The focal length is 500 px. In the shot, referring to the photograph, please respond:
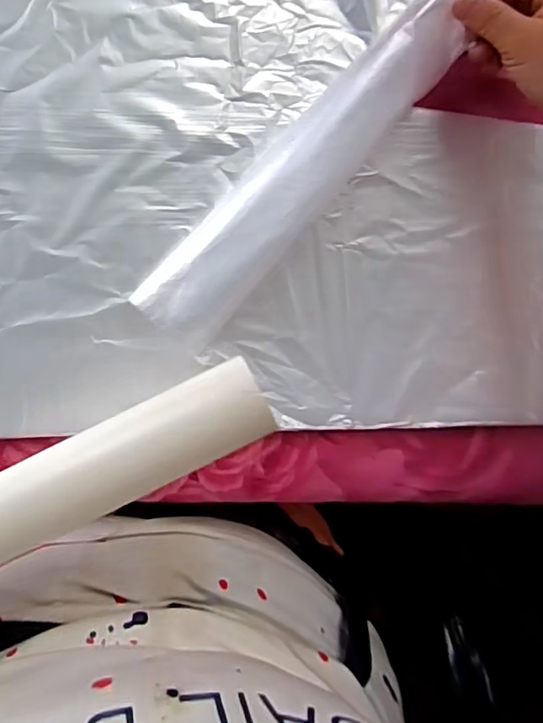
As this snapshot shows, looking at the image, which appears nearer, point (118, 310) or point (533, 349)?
point (118, 310)

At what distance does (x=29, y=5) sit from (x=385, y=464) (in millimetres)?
374

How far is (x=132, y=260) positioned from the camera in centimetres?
30.2

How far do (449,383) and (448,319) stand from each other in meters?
0.040

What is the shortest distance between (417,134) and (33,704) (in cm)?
37.0

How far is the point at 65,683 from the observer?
0.240 metres

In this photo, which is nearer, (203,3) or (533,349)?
(203,3)

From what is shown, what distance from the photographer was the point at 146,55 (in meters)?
0.285

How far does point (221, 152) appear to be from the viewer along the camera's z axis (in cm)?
31.1

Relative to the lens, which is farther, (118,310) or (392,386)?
(392,386)

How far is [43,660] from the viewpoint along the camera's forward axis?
0.261 metres

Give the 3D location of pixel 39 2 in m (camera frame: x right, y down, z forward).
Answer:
(-0.146, -0.232, 0.257)

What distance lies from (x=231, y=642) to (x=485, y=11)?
1.292 feet

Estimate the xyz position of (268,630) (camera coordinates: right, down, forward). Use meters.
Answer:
(-0.010, 0.142, 0.341)

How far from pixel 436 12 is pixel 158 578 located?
1.279 ft

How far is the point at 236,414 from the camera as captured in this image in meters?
0.257

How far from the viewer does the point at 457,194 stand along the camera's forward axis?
362 millimetres

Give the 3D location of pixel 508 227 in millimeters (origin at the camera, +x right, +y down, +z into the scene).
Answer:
(153, -99, 377)

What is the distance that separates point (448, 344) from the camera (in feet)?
1.213

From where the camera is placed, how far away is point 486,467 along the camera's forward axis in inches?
15.38

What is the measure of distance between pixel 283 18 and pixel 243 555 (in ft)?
1.163
